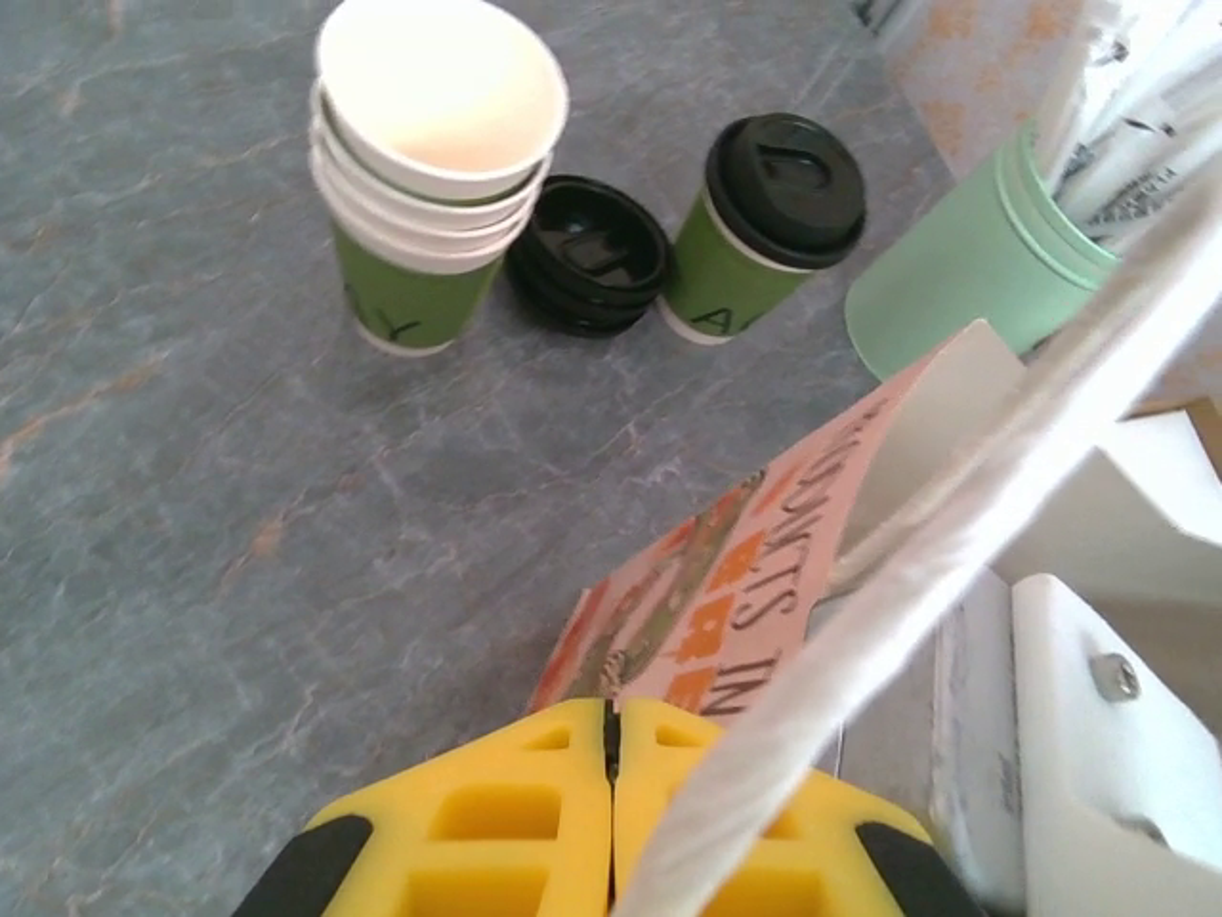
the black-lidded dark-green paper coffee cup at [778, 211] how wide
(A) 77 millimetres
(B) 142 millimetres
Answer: A
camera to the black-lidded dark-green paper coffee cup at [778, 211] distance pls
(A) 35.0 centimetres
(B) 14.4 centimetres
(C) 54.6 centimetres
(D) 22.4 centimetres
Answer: A
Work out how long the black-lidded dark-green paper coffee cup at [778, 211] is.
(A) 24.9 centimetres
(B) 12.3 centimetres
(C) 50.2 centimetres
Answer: B
